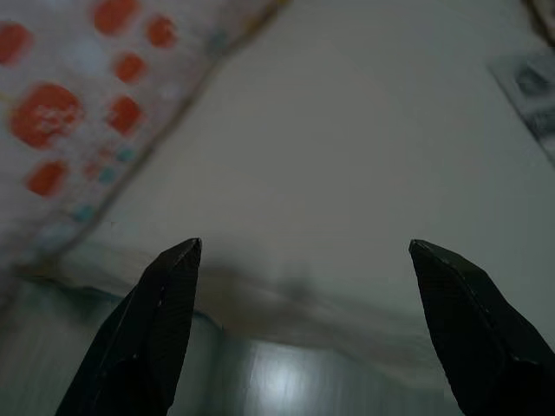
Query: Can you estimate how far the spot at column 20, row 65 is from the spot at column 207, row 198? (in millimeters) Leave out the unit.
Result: 184
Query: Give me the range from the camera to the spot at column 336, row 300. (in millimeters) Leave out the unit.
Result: 351
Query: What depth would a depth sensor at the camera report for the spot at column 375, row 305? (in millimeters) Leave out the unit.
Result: 353
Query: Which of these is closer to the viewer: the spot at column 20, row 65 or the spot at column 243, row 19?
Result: spot at column 20, row 65
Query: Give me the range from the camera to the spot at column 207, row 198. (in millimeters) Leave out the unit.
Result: 361
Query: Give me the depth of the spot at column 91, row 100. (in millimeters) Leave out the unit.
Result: 279
